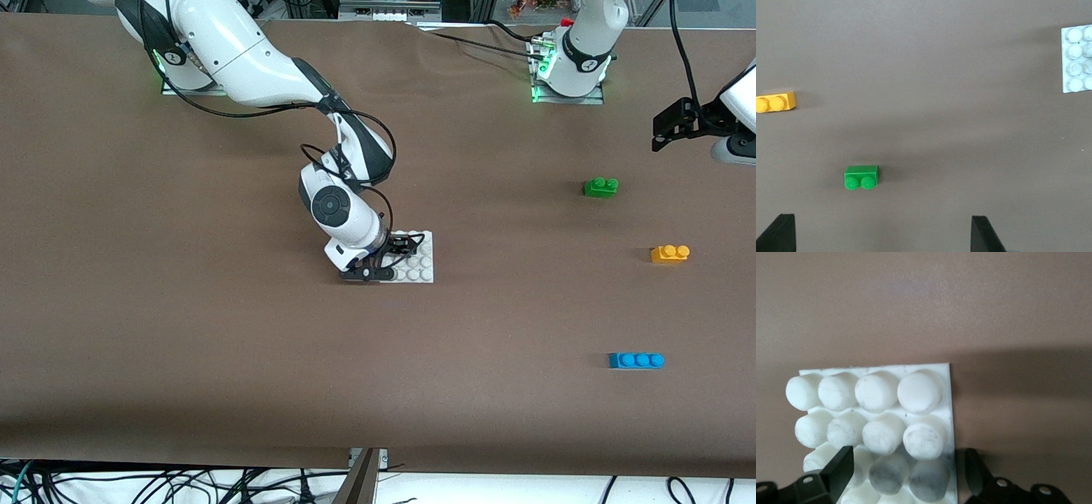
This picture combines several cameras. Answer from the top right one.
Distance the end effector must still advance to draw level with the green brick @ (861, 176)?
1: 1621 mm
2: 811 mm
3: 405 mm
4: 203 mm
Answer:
3
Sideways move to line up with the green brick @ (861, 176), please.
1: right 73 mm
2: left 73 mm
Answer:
2
